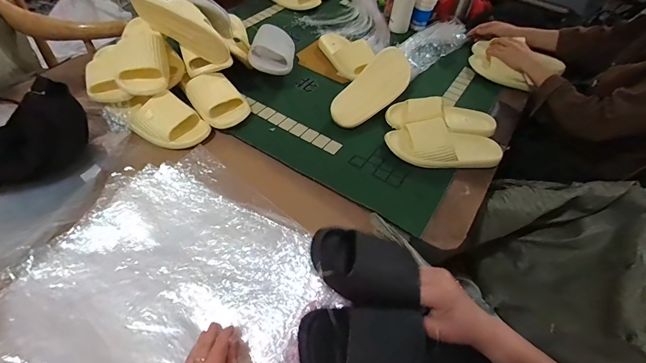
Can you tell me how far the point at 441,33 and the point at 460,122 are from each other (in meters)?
0.438

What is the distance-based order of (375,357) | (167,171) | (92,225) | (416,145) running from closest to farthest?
(375,357), (92,225), (167,171), (416,145)

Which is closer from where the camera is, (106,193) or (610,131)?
(106,193)

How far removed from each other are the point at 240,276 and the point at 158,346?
0.137 metres

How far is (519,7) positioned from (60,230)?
1.354 meters

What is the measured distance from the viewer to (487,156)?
701 mm

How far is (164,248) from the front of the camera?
531 millimetres

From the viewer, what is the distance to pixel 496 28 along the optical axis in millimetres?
1018

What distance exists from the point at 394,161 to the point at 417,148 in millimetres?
55

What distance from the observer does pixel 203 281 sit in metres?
0.507

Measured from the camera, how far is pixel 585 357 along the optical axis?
54.8 centimetres

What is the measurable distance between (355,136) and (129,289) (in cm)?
52.3

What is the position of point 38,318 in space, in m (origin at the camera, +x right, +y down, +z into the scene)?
(-0.377, 0.181, 0.442)

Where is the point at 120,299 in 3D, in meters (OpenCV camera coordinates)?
(-0.290, 0.169, 0.478)

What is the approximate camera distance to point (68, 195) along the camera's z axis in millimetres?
592

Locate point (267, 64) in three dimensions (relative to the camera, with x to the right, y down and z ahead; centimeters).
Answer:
(-13.4, -28.4, 80.8)

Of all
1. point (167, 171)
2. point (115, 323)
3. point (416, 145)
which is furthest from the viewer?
point (416, 145)

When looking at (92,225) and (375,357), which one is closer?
(375,357)

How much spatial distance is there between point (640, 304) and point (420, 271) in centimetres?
40.4

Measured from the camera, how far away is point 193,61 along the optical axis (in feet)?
2.536

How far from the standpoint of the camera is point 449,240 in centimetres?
60.2

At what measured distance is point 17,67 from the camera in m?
0.905

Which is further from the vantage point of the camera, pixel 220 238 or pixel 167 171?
pixel 167 171
